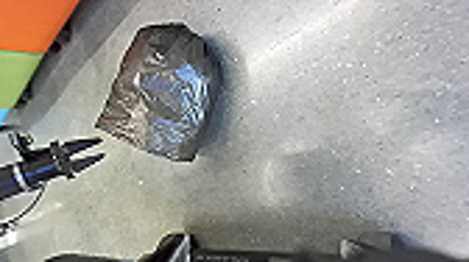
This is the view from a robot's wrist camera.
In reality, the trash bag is 226 millimeters wide.
